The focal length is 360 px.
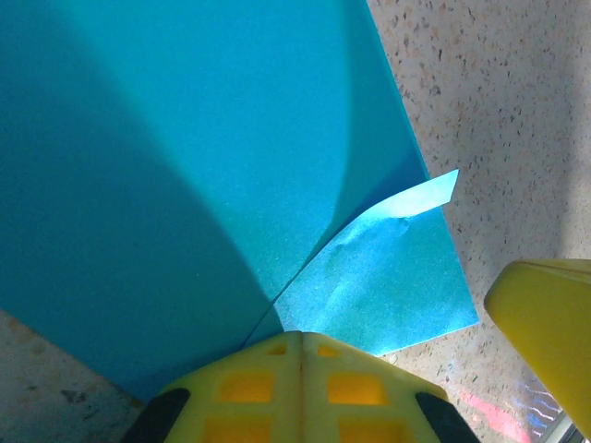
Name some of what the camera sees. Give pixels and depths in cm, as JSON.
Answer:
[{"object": "paper", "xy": [186, 166], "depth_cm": 6.8}]

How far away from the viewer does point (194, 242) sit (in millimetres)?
71

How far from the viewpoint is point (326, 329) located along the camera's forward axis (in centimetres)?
10.0

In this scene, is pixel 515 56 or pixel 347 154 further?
pixel 515 56

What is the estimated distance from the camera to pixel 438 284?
0.136 m

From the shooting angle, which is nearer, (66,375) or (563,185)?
(66,375)

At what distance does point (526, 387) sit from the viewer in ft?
0.820

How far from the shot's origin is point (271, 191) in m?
0.081

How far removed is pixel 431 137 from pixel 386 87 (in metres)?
0.033

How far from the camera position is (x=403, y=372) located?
7.0 cm

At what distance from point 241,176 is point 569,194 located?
0.272 metres

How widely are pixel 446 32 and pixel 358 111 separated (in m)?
0.056

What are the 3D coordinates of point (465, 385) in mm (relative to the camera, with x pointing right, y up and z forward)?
(84, -81, 177)

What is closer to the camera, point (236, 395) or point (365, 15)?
point (236, 395)

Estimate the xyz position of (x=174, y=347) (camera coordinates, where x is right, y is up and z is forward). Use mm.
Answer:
(-24, -25, 72)

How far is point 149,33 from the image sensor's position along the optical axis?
0.060 metres

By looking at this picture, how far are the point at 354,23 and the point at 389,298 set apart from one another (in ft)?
0.268

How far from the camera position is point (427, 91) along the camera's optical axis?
0.119 m
